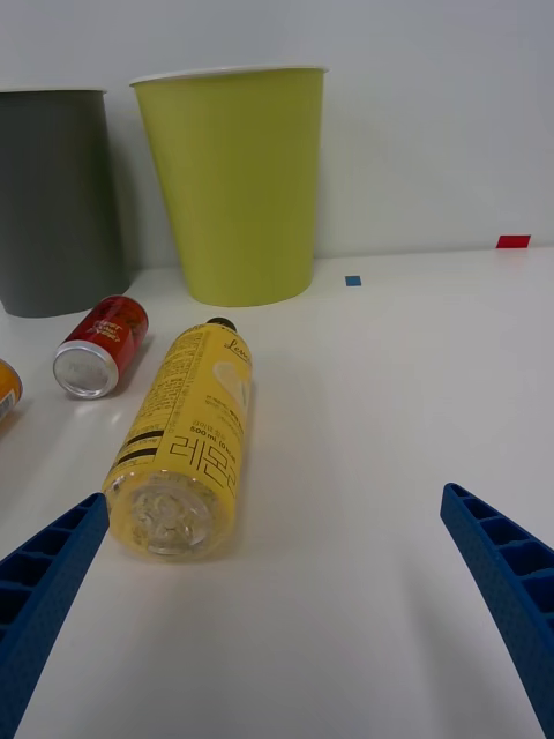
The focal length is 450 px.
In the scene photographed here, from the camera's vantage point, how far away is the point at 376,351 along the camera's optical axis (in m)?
0.410

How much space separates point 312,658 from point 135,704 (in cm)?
7.1

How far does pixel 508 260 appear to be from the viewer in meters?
0.609

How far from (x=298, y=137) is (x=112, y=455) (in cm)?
35.4

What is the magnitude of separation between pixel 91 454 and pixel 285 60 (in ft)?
1.651

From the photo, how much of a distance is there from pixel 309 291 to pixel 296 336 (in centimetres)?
12.6

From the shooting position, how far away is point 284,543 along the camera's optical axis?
0.236m

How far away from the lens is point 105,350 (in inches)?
13.96

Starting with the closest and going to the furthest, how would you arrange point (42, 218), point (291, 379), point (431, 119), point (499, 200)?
1. point (291, 379)
2. point (42, 218)
3. point (431, 119)
4. point (499, 200)

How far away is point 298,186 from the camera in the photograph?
48.3 cm

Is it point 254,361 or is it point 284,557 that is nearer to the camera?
point 284,557

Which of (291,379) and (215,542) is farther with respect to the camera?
(291,379)

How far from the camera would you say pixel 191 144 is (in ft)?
1.419

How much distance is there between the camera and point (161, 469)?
200 millimetres

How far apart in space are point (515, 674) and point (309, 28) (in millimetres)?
621

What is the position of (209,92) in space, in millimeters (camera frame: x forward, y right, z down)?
(402, -59, -248)

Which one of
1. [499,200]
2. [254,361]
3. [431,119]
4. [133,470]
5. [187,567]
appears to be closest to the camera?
[133,470]

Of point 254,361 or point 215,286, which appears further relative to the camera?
point 215,286

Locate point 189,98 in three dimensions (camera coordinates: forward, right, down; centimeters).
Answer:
(40.6, -7.7, -24.6)

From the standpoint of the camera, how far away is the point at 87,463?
11.86 inches

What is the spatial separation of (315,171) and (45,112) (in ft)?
0.917

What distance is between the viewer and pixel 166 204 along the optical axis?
504 millimetres

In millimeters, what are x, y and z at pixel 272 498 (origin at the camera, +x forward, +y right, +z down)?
(264, -1, 74)
